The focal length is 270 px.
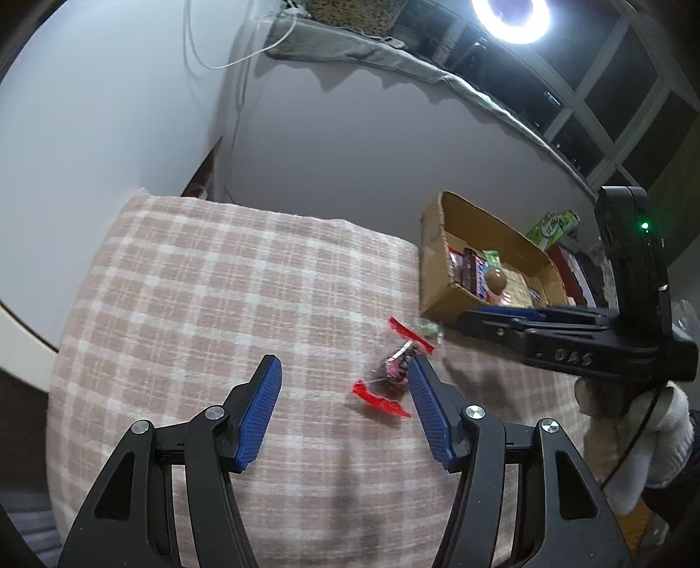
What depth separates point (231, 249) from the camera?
0.806ft

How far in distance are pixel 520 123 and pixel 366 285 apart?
0.701m

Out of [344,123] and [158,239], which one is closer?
[158,239]

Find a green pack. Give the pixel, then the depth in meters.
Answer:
[554,227], 0.764 meters

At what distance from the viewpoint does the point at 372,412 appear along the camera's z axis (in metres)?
0.210

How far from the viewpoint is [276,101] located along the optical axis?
0.510 m

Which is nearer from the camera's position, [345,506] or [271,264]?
[345,506]

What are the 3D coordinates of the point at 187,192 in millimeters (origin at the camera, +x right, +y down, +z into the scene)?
(-403, -251, 572)

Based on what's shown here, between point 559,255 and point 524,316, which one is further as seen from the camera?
point 559,255

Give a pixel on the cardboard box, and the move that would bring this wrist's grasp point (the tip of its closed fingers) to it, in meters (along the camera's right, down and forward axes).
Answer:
[431, 280], offset (0.091, -0.045, 0.143)

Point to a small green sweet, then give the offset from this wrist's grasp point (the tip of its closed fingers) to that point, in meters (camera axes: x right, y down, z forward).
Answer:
(427, 328), offset (0.085, 0.005, 0.138)

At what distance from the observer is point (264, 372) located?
4.15 inches

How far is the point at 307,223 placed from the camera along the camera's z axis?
0.290 meters

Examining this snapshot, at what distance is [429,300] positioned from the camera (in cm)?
26.5

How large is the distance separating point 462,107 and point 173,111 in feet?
2.074

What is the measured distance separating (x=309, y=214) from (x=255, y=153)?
10.53 inches

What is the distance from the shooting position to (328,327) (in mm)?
239

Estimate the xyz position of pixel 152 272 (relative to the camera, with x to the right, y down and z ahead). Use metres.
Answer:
(-0.179, -0.017, 0.203)

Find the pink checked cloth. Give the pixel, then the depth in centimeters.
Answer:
(197, 284), 21.5 centimeters

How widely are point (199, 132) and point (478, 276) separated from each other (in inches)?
21.36

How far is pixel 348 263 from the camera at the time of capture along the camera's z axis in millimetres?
285
